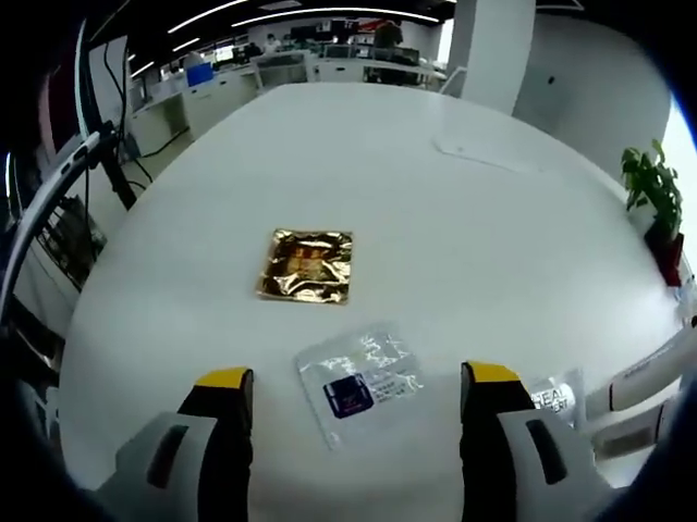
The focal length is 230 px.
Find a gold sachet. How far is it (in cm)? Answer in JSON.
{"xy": [307, 265], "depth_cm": 16.5}
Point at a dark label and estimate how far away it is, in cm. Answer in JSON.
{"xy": [362, 383], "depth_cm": 11.8}
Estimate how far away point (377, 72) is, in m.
2.233
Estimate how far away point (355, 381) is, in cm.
11.9
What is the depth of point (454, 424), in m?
0.100
